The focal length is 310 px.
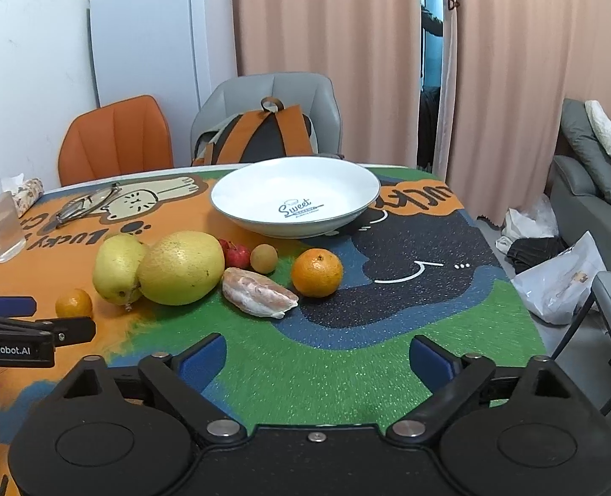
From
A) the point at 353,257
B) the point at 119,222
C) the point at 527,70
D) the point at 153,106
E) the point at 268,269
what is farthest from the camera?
the point at 527,70

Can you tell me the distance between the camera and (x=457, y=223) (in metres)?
0.36

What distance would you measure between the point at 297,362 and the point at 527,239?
1.74 meters

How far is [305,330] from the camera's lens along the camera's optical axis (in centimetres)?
23.7

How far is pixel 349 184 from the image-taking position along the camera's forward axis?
1.363 ft

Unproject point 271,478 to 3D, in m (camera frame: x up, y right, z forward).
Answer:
(-0.039, -0.006, 0.043)

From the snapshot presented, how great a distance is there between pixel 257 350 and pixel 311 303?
6.3cm

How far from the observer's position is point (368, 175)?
39.6cm

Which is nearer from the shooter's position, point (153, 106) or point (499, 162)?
point (153, 106)

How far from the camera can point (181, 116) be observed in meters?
1.08

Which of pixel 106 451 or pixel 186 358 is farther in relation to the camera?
pixel 186 358

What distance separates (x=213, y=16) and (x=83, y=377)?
134.4 centimetres

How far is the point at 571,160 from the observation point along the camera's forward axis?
131.9 cm

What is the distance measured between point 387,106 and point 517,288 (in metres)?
1.07

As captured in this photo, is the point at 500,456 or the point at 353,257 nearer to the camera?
the point at 500,456

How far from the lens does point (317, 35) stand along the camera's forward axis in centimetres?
127.9

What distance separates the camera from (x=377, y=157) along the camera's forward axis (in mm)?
1578

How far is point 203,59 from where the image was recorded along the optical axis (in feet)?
3.21

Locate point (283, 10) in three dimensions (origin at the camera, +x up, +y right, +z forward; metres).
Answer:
(1.156, -0.120, 1.212)

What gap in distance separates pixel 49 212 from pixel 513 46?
6.495 feet

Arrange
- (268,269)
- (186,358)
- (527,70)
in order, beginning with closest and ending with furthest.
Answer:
1. (186,358)
2. (268,269)
3. (527,70)

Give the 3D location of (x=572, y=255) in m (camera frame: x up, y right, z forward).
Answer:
(-0.021, 1.267, 1.105)

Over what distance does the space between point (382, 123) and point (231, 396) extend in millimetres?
1549
